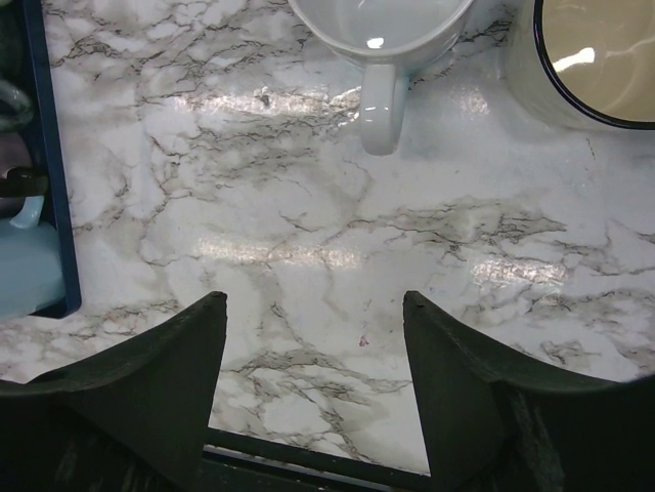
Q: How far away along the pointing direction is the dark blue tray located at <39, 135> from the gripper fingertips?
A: About 0.184 meters.
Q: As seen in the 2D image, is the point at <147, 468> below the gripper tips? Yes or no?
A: Yes.
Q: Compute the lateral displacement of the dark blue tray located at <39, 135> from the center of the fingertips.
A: Left 0.216 meters.
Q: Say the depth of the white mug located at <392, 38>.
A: About 0.240 meters.
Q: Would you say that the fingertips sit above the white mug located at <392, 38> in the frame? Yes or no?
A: No.
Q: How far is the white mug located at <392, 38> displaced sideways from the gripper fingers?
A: Right 0.045 meters.
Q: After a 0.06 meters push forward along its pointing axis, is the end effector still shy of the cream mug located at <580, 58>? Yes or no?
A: Yes.
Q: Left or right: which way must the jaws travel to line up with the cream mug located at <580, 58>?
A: Right.
